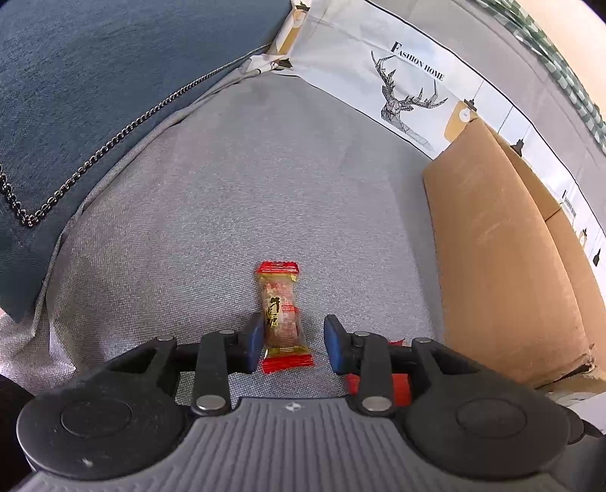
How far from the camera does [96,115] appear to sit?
0.119m

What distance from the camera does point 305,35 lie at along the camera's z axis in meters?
0.445

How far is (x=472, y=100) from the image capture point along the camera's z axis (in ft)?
1.533

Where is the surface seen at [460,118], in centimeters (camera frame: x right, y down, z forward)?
(36.5, -29.8, 49.2)

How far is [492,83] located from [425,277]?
547 millimetres

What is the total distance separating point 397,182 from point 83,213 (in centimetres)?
33.4

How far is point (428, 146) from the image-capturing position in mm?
470

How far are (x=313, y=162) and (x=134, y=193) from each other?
7.12 inches

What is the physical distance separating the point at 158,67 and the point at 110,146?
0.226 feet

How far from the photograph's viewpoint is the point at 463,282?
239 millimetres

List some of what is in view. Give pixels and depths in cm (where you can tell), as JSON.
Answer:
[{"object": "small candy", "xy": [282, 320], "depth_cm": 15.9}, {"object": "red packet", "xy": [401, 391]}, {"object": "grey sofa seat", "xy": [264, 181], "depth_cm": 23.7}, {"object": "white cloth", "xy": [409, 76], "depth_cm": 46.1}, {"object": "cardboard box", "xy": [499, 249], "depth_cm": 20.4}, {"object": "dark blue cushion", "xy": [76, 94]}]

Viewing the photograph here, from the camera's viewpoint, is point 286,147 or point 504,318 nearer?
point 504,318

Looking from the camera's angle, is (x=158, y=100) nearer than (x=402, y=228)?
Yes

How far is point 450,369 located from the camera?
7.6cm

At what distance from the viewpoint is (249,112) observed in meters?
0.295

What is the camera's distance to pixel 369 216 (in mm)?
270

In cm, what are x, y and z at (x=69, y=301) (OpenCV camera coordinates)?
(-12.4, 2.6, 11.5)

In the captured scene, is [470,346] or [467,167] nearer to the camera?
[470,346]
